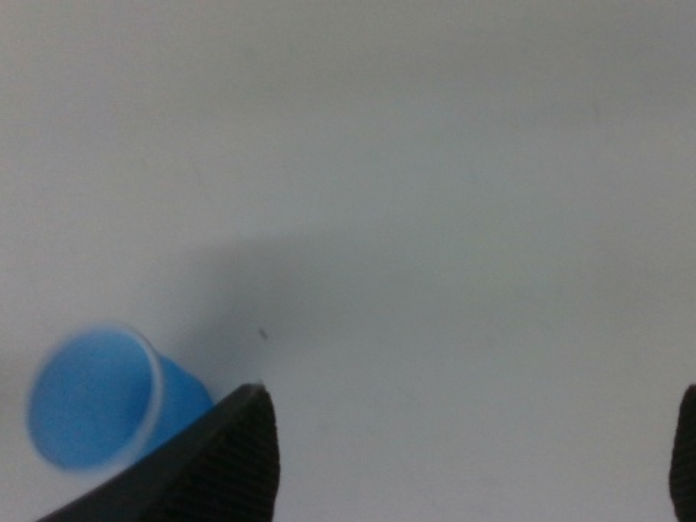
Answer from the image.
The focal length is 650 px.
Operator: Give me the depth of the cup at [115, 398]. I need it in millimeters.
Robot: 357
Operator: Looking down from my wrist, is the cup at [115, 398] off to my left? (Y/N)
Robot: Y
